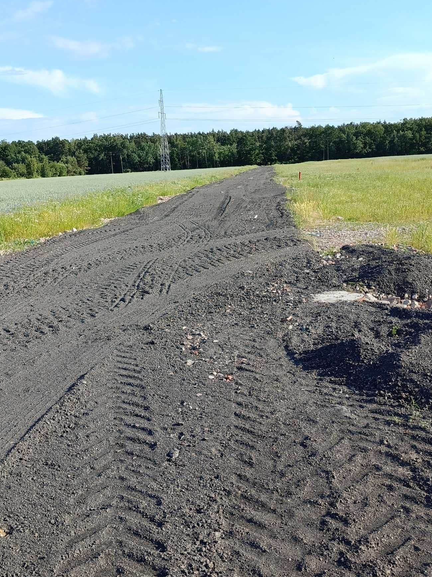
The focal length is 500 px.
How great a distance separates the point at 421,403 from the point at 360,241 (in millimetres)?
8333

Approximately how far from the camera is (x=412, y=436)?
4043mm

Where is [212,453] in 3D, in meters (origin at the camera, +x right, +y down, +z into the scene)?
(-0.03, 1.27, 3.85)

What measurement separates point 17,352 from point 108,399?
1.88 meters

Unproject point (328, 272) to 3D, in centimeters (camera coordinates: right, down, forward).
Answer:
(205, -30, 932)

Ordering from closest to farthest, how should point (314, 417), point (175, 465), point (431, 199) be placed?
point (175, 465) → point (314, 417) → point (431, 199)

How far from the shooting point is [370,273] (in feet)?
28.8

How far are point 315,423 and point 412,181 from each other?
2933 cm

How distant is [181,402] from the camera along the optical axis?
4651mm

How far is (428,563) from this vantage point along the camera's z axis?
2.85 m

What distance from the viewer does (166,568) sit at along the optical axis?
9.07 feet

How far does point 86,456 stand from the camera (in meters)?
3.81

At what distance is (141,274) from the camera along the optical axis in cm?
971

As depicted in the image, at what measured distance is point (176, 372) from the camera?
531cm

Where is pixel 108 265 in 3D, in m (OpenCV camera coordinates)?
(-2.30, -0.49, 10.50)

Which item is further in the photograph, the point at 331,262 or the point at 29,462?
the point at 331,262

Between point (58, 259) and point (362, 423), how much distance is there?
28.2 feet

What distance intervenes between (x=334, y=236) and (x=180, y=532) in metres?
11.3

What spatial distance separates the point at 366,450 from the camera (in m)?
3.89

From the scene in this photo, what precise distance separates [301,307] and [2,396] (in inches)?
171

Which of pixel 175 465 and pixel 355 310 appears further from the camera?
pixel 355 310

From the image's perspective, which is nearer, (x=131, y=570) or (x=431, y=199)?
(x=131, y=570)

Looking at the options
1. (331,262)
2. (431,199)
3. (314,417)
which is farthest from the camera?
(431,199)
